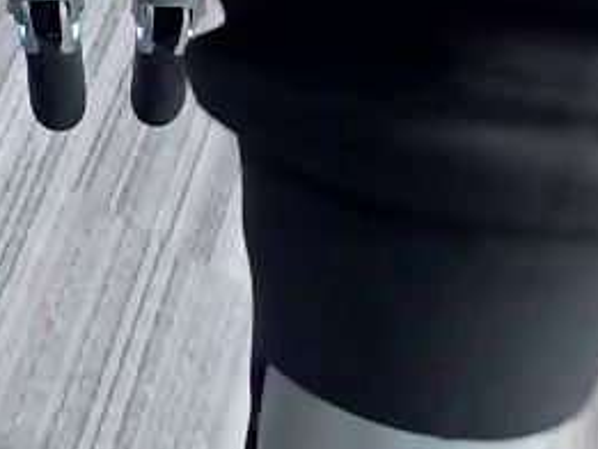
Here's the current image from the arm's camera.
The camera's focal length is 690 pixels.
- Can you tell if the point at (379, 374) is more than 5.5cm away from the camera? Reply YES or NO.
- YES.
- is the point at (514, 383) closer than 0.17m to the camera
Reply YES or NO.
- YES.
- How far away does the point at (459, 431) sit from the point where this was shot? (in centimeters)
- The camera is 7cm from the point at (459, 431).
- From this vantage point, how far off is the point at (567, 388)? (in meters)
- About 0.08m from the camera.
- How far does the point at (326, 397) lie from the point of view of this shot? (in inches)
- About 3in.
